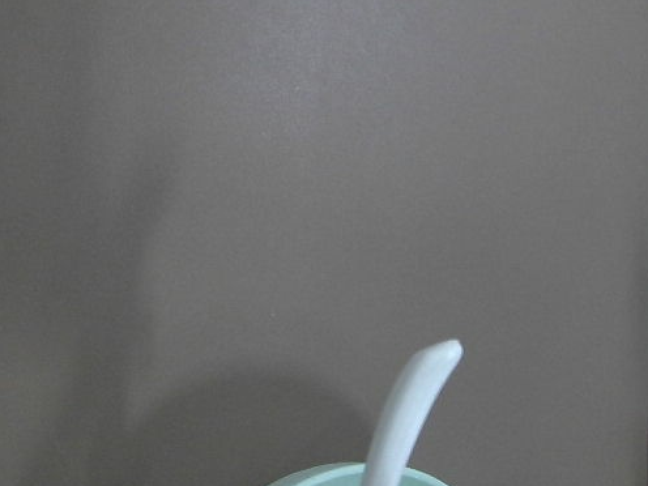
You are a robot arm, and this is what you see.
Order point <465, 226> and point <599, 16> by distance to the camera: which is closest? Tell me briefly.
Between point <465, 226> and point <599, 16>, the one that comes first in depth is point <465, 226>.
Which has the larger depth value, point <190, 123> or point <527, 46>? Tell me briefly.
Comparing how far point <190, 123> and point <527, 46> are from the camera, the farther is point <527, 46>.
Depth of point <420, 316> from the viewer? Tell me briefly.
Point <420, 316> sits 294 mm from the camera.
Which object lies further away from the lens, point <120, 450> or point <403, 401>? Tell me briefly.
Of point <120, 450> and point <403, 401>, the one farther from the camera is point <120, 450>.
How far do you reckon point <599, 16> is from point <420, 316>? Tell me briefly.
The real-world distance between point <599, 16> and point <420, 316> is approximately 215 mm.
